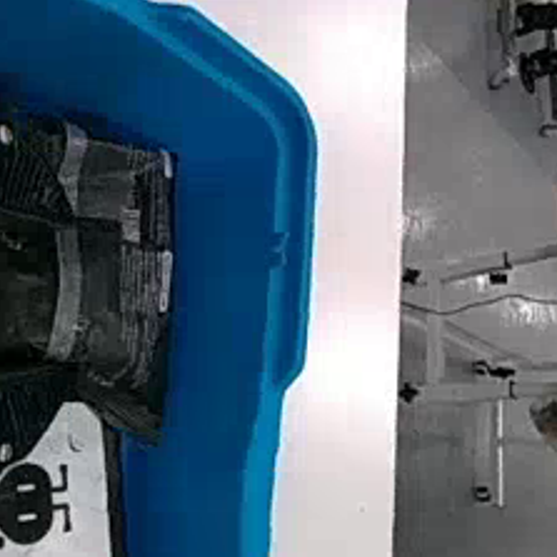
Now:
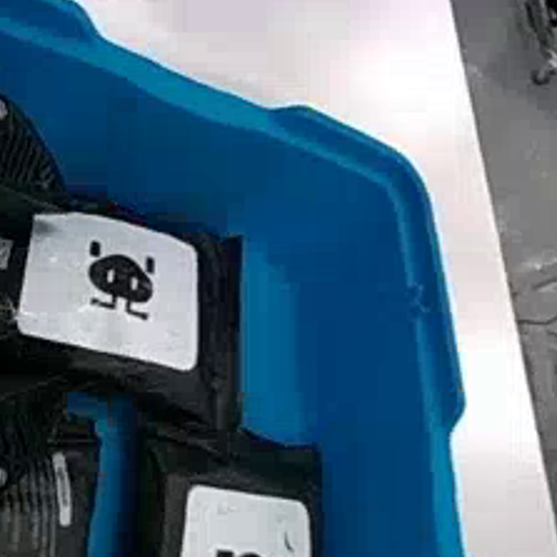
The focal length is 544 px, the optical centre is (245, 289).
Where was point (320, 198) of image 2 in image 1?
[200, 119]
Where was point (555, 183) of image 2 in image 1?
[487, 187]
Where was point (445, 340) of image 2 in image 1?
[299, 295]
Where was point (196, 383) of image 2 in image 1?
moved
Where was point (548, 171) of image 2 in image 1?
[483, 174]
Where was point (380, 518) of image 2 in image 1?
[196, 469]
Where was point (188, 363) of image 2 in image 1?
moved
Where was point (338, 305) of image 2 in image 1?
[203, 242]
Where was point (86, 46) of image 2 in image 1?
out of view
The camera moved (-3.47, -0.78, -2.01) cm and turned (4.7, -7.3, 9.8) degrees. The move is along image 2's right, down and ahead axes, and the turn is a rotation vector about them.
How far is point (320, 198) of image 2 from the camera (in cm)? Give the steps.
In image 1: (200, 119)
Lens distortion: small
With the camera's turn undone = (200, 119) rotated by (-4.7, 7.3, -9.8) degrees = (246, 171)
Disparity in x = 246 - 320 = -74 px
Pixels from centre = 246 - 245 = 1 px
Depth = (focal length * move right - pixels from centre * move ahead) / disparity = (544 * (-3.47) - 1 * (-2.01)) / (-74) = (-1887.68 - (-2.01)) / (-74) = -1885.67 / (-74) = 25.5 cm
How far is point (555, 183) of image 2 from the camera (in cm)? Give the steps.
In image 1: (487, 187)
Lens distortion: small
With the camera's turn undone = (487, 187) rotated by (-4.7, 7.3, -9.8) degrees = (552, 180)
Disparity in x = 552 - 555 = -3 px, too small to triangulate
Depth ~ 236.9 cm
